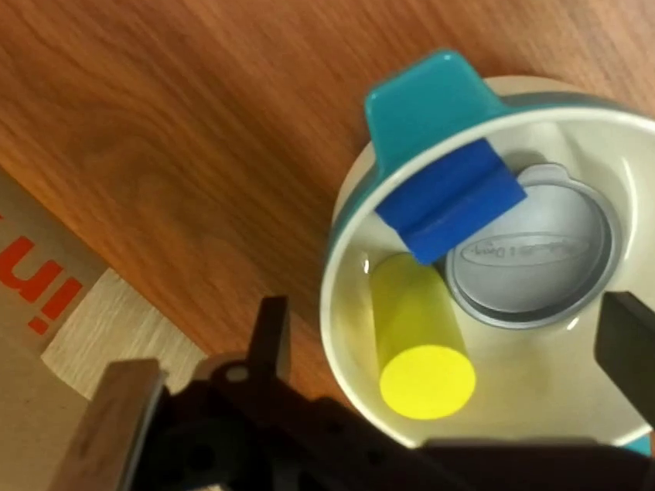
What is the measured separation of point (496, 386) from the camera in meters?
0.21

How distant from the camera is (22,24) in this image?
0.19 meters

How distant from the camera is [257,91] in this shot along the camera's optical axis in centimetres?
20.0

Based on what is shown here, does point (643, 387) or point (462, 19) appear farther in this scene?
point (462, 19)

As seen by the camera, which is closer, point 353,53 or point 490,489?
point 490,489

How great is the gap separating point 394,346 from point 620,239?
0.10m

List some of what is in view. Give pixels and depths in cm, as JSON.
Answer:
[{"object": "blue block", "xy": [453, 200], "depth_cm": 16.9}, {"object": "upright yellow cylinder", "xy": [418, 324], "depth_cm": 17.8}]

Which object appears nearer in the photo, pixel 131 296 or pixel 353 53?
pixel 353 53

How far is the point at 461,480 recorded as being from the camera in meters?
0.08

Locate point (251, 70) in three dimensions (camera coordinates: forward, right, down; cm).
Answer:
(19.7, -2.6, -6.0)

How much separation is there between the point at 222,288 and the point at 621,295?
15.1cm

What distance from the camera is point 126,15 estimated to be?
7.52 inches

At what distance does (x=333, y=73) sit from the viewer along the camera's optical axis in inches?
7.74

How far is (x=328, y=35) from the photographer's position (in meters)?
0.19

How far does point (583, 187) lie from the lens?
0.20 m

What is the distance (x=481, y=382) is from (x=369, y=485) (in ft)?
0.48

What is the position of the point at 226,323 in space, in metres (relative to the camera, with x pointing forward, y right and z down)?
(0.246, -0.044, 0.034)

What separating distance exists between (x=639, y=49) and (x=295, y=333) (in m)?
0.17
